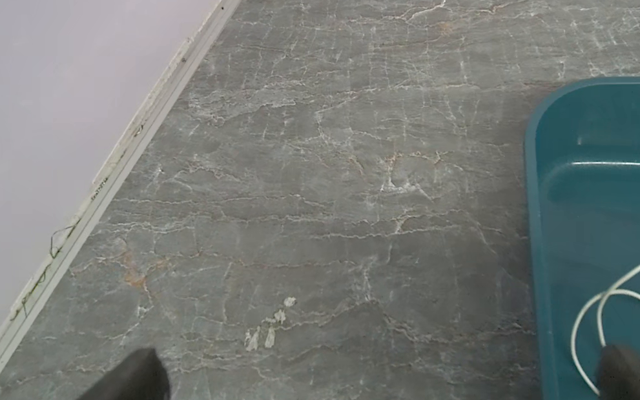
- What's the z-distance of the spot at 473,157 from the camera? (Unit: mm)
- Depth: 299 mm.
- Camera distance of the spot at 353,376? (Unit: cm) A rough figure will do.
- 26 cm, roughly.
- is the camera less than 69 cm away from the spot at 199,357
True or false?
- True
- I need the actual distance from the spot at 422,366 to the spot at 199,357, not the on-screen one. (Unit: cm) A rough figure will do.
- Approximately 13 cm.
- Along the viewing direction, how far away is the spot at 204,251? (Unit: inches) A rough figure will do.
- Looks like 12 in.
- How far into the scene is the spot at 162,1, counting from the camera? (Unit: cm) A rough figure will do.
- That's 45 cm.
